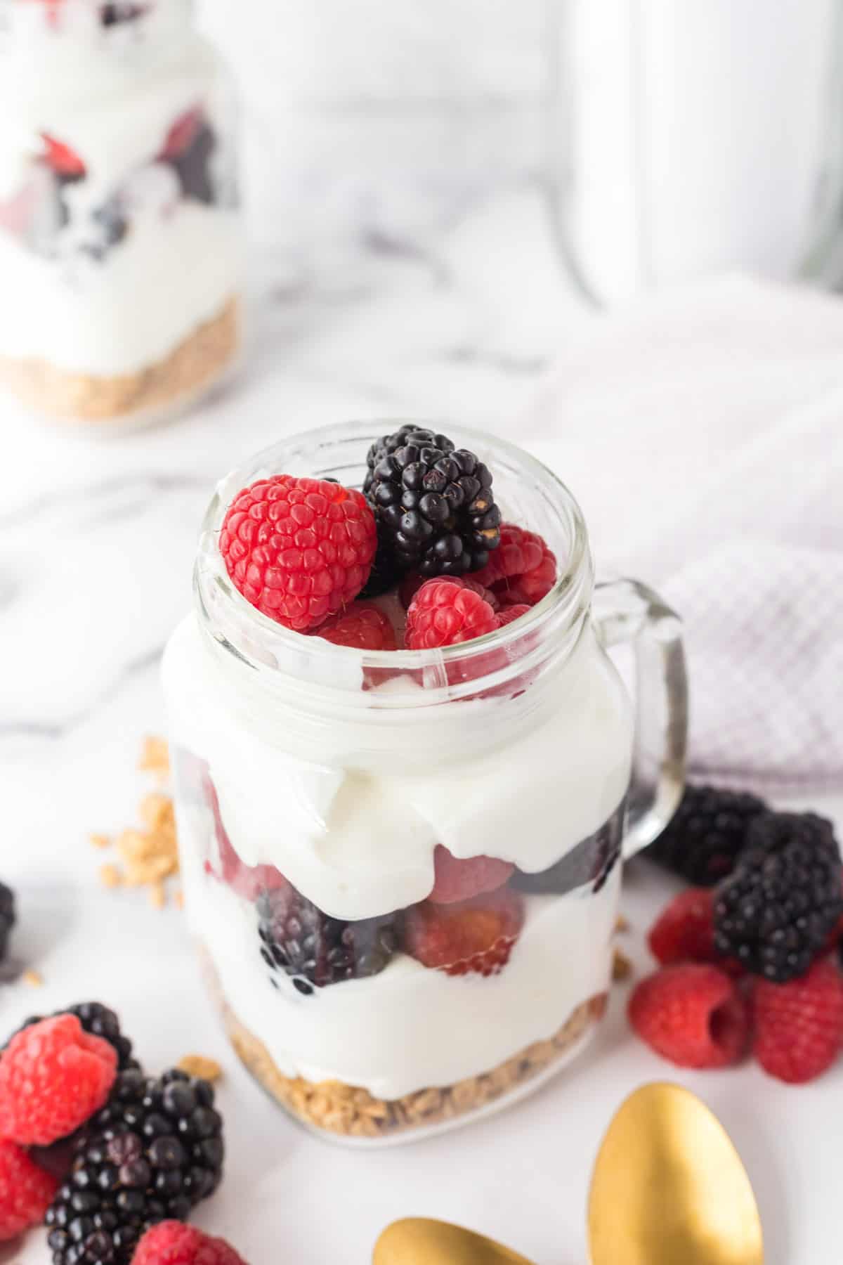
### Determine the physical width of the fresh raspberry at (298, 548). [meters] Digits only.
0.023

### Determine the physical width of the blackberry at (431, 502). [meters] Digits only.
0.021

### Determine the physical width of the glass mason jar mug at (416, 820). [meters] Digits only.
0.080

### Based on this photo, what's the distance between the glass mason jar mug at (416, 820) and the fresh raspberry at (298, 548)? [meters] Digits only.
0.047

### Estimate the physical length of the glass mason jar mug at (416, 820) from the picture. [meters] Digits only.
0.120

